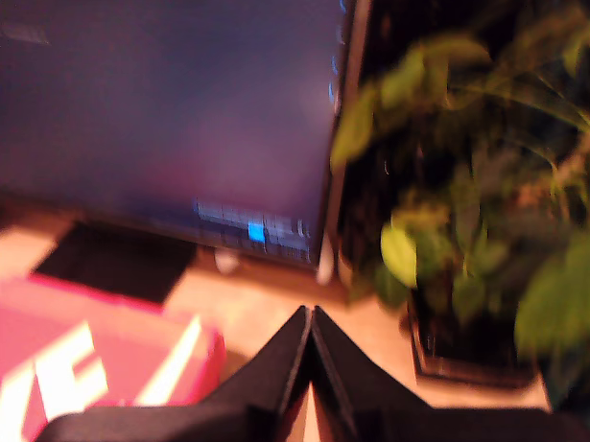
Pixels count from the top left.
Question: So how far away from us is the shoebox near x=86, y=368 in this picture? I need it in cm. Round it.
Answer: ~36 cm

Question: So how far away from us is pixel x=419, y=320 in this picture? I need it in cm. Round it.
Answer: ~49 cm

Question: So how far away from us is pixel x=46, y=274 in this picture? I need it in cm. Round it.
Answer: ~56 cm

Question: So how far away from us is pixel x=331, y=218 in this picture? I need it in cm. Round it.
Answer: ~40 cm

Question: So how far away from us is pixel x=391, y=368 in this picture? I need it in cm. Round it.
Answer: ~49 cm

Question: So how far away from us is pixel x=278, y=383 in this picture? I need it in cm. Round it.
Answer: ~9 cm

